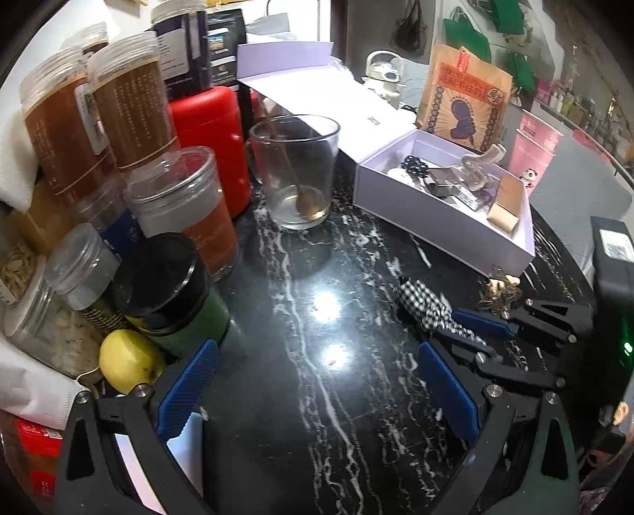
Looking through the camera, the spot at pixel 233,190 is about 25.3 cm away.
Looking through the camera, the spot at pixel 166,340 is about 14.1 cm away.
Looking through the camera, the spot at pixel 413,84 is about 67.9 cm away.
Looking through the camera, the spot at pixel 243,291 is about 21.8 cm away.
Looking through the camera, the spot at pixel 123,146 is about 12.0 cm away.
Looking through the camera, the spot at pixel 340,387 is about 16.7 cm away.
